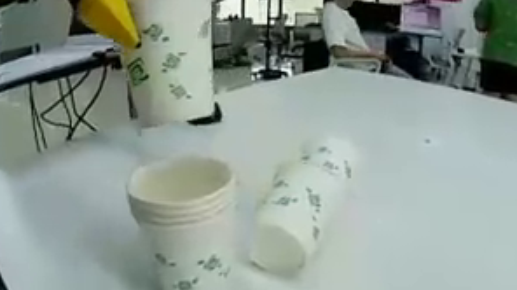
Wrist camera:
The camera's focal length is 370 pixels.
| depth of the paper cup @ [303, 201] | 29.8 cm |
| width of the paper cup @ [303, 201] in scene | 5.8 cm |
